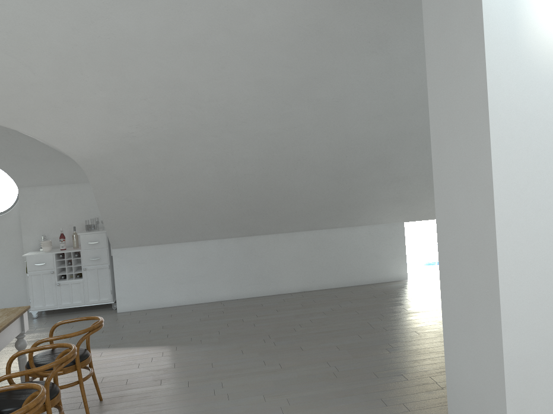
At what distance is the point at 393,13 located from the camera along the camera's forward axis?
4.77 meters

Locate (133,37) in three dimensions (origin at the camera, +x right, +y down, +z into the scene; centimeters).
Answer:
(-125, -148, 455)

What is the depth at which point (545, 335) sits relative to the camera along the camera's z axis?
295 cm

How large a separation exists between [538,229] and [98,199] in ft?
16.6

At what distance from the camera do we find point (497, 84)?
2824mm

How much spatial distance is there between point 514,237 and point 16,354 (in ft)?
10.9

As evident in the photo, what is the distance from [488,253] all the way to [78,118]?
4.08 meters

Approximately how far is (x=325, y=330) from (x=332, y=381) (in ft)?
4.68

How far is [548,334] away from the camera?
295 centimetres

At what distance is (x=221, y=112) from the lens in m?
5.50

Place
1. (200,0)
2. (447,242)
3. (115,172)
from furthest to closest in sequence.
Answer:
(115,172), (200,0), (447,242)

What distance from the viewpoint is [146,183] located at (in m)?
6.33

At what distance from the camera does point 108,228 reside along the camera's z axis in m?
7.01

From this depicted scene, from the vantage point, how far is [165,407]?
14.0 ft

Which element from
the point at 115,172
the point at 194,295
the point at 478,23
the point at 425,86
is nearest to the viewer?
the point at 478,23

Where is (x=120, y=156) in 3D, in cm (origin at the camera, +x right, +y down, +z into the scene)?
(-173, -57, 583)

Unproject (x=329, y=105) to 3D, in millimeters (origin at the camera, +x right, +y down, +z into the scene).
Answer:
(570, -1108, 5670)

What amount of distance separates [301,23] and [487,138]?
2.44 meters

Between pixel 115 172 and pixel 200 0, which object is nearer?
pixel 200 0

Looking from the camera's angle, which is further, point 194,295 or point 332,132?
point 194,295

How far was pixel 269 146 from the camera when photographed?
6104mm

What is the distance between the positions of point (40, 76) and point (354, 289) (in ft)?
16.9

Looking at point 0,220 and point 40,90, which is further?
point 0,220
